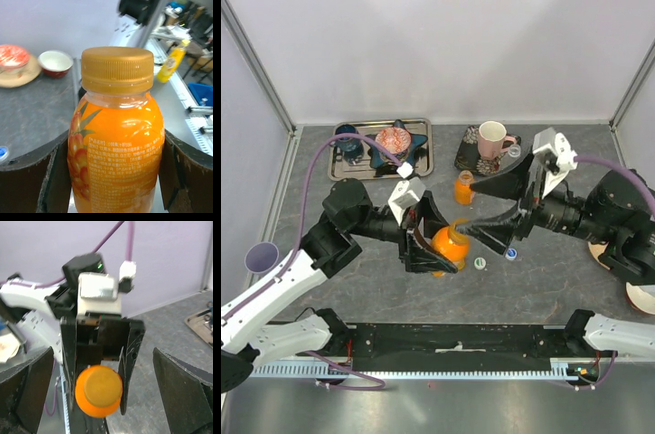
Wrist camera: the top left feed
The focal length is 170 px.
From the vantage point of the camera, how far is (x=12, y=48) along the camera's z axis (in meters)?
0.635

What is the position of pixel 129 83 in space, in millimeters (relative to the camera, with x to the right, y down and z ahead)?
(11, -12, 86)

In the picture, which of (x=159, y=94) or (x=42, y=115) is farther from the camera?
(x=159, y=94)

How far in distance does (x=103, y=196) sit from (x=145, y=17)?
45.2 cm

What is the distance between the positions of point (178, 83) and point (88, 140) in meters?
0.918

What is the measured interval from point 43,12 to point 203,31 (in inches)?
151.86

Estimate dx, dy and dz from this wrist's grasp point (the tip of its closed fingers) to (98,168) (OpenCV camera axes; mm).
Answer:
(-14, 13, -58)

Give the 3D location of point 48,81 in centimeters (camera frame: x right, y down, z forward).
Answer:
(-21.4, -9.1, 66.0)

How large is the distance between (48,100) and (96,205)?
54.5cm

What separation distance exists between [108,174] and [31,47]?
0.744 metres

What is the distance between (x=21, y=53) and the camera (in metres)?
0.637

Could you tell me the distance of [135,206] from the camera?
101 mm

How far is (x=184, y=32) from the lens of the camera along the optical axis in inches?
49.26

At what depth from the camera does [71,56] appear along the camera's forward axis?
0.778m

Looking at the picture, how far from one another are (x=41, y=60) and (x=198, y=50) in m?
1.632

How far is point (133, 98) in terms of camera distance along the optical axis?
9.4 cm

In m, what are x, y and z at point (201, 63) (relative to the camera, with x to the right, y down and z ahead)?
(1.561, -0.714, 2.743)

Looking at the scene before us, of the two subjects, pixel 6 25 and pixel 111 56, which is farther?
pixel 6 25

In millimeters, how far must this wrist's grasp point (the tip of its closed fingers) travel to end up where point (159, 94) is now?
685

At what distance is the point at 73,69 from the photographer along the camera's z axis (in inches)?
29.38

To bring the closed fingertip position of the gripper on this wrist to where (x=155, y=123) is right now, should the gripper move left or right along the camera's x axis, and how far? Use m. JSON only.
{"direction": "right", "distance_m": 0.019}

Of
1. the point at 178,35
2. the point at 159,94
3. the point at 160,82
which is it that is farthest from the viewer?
the point at 178,35

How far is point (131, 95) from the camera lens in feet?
0.301

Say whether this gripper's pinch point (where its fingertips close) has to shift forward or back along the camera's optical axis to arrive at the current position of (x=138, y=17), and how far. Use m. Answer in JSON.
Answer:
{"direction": "forward", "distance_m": 0.289}

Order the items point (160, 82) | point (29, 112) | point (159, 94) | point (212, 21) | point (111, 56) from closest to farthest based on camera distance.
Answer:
point (111, 56) < point (29, 112) < point (159, 94) < point (160, 82) < point (212, 21)

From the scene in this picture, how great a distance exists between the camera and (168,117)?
70.3 cm

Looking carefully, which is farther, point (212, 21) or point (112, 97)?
point (212, 21)
